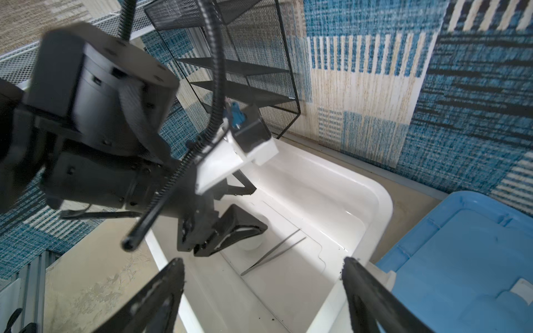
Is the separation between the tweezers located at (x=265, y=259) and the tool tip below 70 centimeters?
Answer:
yes
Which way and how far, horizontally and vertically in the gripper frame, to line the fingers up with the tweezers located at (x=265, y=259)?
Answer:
right by 0.7 centimeters, down by 23.1 centimeters
